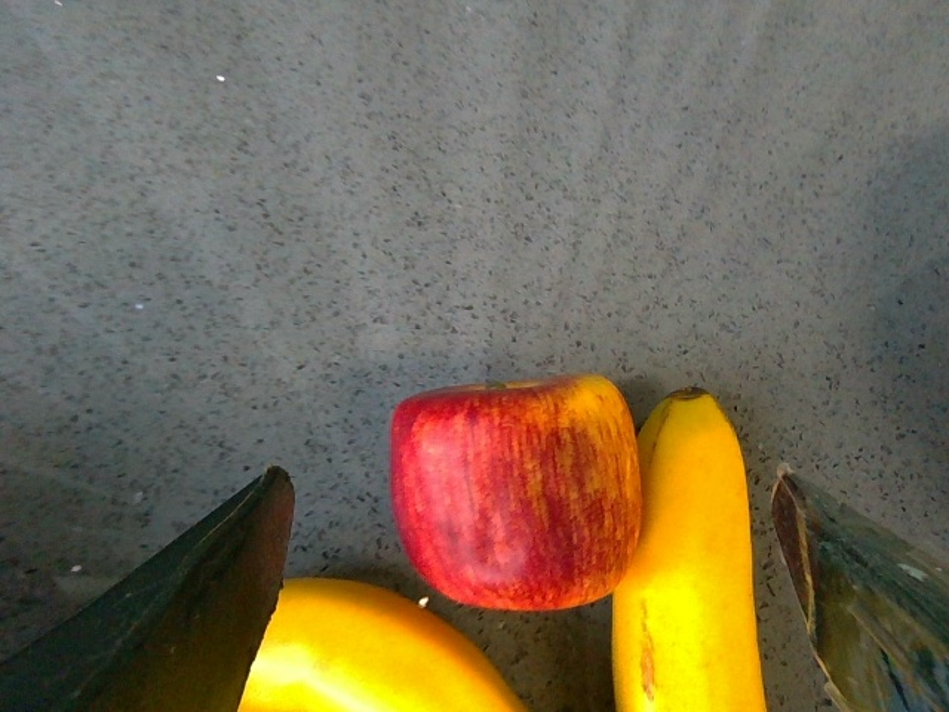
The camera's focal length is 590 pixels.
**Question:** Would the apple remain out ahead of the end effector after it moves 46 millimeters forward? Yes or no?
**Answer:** No.

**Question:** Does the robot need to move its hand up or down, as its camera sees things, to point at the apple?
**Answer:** Down.

